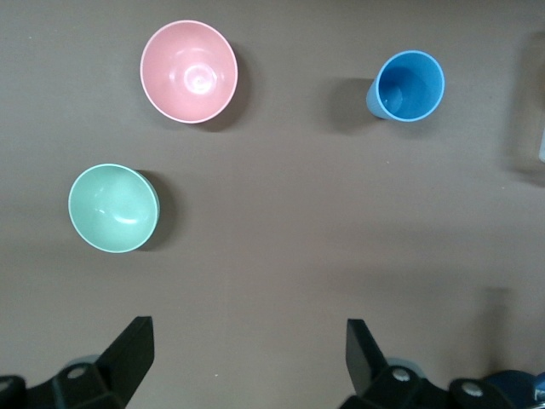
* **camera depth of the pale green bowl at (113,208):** 54.0 centimeters
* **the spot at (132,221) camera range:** 54.2 centimeters
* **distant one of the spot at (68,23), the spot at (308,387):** the spot at (308,387)
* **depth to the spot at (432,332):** 56.8 centimeters
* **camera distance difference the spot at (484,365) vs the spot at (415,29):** 9.1 centimeters
